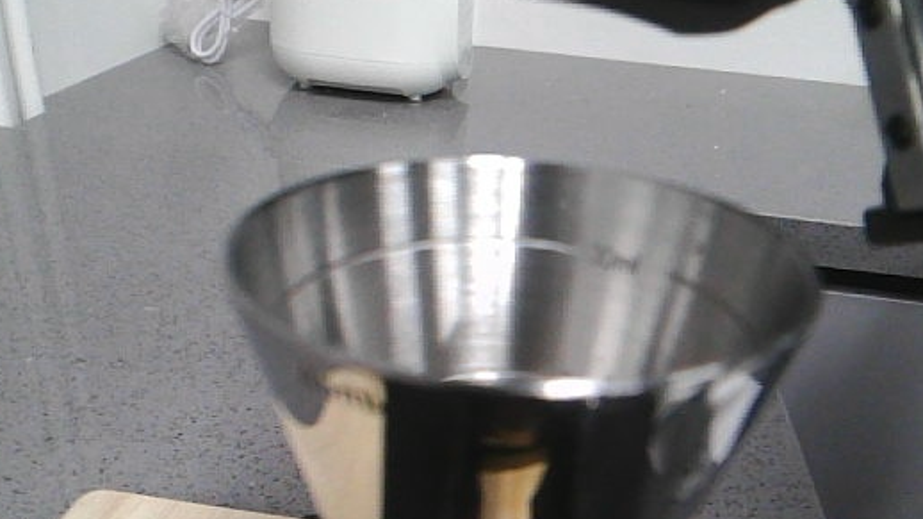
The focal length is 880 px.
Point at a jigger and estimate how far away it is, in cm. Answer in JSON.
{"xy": [519, 354], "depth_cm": 10.6}
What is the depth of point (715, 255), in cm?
9.4
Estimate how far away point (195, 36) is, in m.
1.012
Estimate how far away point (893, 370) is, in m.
0.788
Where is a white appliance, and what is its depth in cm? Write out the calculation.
Location: (398, 40)
Edges: (271, 41), (469, 41)
Span in the image = 469 − 271 = 198 px
True span ≈ 21.0 cm
Depth = focal length × true span ÷ span in the image = 880 × 21.0 ÷ 198 = 93.3 cm
